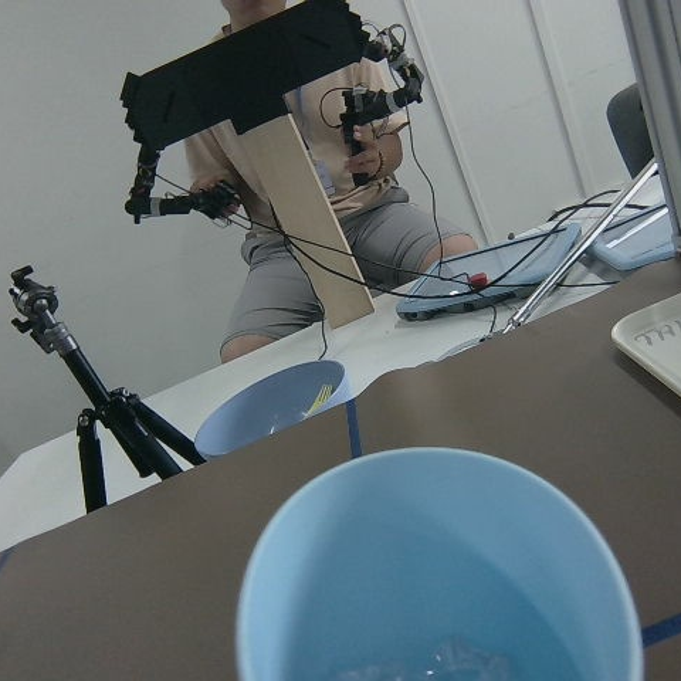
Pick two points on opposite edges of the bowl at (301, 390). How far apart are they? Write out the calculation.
Real size ≈ 19.6 cm
Edges: (195, 439), (345, 371)
Apparent size = √((345 - 195)² + (439 - 371)²) = 165 px
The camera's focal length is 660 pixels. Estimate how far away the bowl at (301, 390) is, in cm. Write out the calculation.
Depth = focal length · real size / apparent size = 660 · 19.6 / 165 = 78.4 cm
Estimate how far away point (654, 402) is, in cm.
46.8
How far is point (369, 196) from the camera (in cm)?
166.2
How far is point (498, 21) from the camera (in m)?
2.387
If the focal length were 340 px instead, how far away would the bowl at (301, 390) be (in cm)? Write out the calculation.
Depth = focal length · real size / apparent size = 340 · 19.6 / 165 = 40.4 cm
